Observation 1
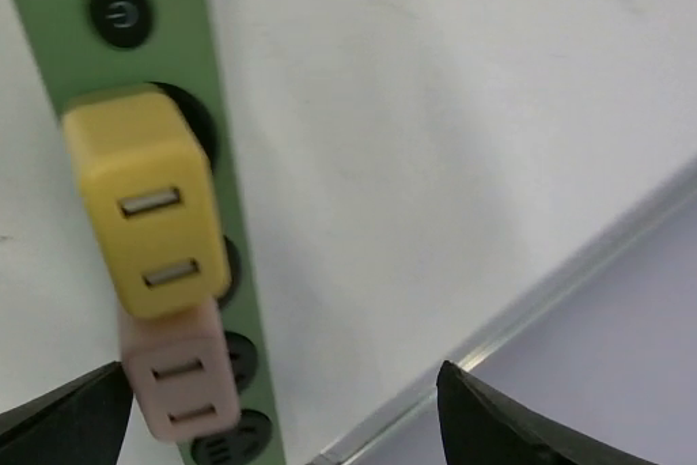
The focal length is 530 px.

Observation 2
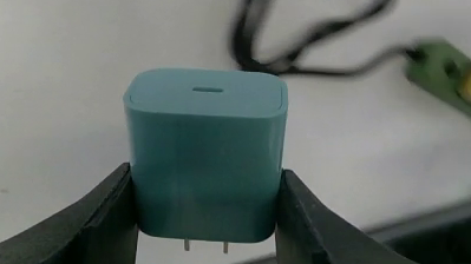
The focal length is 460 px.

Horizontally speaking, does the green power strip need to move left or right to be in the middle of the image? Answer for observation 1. Right.
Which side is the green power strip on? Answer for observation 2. Right.
